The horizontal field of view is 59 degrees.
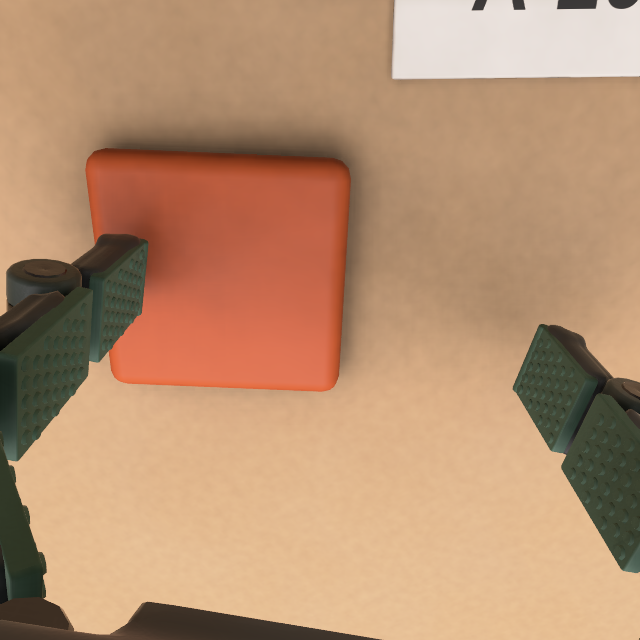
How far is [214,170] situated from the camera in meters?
0.171

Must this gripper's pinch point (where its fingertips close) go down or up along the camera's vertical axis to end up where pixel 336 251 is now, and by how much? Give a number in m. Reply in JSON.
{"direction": "up", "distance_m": 0.024}

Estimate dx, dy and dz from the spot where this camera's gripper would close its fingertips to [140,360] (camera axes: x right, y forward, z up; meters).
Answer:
(-0.068, 0.027, -0.011)

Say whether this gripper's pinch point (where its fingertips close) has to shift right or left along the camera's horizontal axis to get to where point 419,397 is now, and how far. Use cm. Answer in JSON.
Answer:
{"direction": "right", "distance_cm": 3.2}

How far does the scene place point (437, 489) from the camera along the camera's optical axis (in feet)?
0.777

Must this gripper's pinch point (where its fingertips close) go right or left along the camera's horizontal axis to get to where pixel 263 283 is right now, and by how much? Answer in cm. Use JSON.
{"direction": "left", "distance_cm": 2.4}

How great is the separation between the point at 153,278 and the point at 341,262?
0.061m

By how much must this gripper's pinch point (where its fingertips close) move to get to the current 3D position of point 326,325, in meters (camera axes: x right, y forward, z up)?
(-0.004, 0.021, 0.001)

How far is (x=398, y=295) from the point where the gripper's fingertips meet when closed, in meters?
0.039

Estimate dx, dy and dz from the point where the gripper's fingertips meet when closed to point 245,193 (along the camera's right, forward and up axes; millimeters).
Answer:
(-29, 3, 41)

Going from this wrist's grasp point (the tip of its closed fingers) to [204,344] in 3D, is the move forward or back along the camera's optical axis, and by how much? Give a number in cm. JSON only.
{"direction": "forward", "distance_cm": 2.4}

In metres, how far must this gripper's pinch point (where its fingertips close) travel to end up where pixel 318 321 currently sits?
0.021

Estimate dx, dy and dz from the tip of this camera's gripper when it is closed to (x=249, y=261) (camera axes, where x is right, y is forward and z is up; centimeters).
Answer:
(-2.9, 1.2, 2.1)

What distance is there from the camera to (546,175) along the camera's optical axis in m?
0.183

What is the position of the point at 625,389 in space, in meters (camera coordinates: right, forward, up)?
(0.076, 0.143, -0.017)

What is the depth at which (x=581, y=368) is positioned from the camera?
5.98 inches

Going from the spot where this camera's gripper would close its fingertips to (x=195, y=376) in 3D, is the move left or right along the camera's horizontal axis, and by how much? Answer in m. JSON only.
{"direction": "left", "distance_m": 0.050}

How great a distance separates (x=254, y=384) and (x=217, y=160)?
7.7 cm

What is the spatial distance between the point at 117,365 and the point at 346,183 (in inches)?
3.97

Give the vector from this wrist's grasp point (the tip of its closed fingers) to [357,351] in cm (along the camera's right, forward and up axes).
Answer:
(0.8, 4.1, -0.9)
